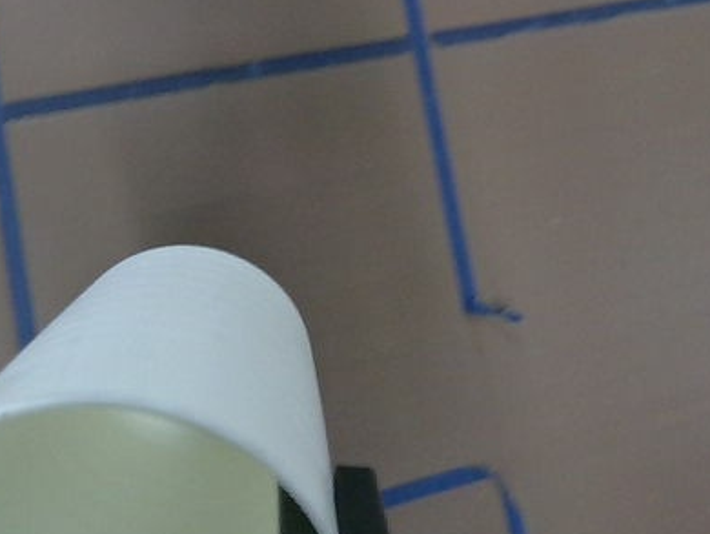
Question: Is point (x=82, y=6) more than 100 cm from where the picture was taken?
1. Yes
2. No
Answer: 2

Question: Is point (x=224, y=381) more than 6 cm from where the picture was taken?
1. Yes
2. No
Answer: 1

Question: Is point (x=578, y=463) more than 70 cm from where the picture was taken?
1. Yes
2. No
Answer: 2

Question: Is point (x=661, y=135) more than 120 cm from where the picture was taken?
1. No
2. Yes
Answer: 1

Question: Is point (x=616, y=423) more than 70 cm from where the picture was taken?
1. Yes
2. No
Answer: 2

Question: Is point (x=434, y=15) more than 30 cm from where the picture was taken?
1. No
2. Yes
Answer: 2

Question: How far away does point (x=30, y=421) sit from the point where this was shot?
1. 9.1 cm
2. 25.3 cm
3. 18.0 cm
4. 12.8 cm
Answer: 3

